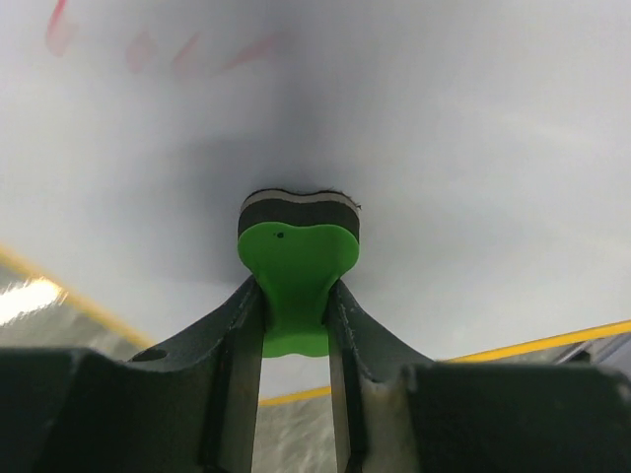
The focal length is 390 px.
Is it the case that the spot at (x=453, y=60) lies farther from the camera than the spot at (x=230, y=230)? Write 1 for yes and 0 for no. 0
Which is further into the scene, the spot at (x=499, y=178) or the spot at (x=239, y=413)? the spot at (x=499, y=178)
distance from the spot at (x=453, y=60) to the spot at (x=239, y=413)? 10.8cm
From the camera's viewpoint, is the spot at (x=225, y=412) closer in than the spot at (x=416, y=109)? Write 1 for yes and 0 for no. 1
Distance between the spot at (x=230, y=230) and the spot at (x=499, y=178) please 9.7cm
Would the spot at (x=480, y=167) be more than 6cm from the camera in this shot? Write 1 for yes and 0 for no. 1
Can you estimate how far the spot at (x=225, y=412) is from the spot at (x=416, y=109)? 9.7cm
